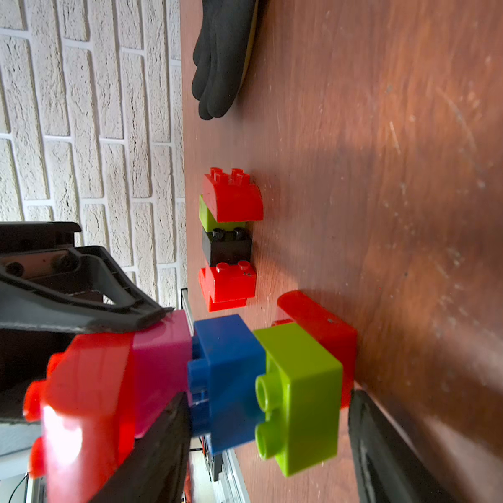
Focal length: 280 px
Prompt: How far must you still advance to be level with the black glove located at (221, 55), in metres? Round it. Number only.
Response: 0.14

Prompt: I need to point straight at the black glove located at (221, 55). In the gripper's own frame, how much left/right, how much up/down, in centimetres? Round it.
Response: 3 left; 11 up

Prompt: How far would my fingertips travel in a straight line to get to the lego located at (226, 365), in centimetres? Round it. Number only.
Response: 2

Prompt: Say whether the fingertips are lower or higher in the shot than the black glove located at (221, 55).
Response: lower

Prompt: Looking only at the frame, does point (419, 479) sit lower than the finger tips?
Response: yes

